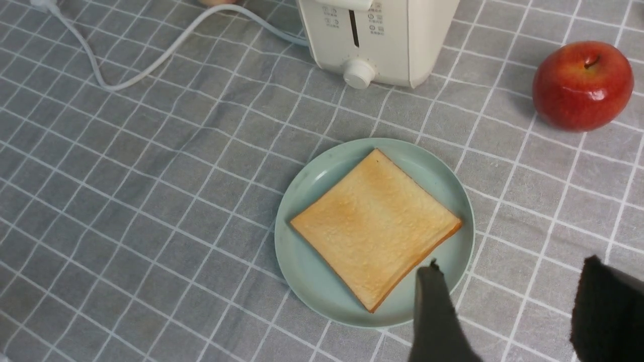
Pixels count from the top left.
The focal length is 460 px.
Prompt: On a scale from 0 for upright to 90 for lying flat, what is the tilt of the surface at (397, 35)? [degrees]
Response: 1

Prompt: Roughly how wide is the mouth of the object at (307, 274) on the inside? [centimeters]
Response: 17.7

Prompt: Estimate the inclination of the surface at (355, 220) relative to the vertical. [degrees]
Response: 74

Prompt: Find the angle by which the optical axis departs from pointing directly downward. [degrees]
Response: 28

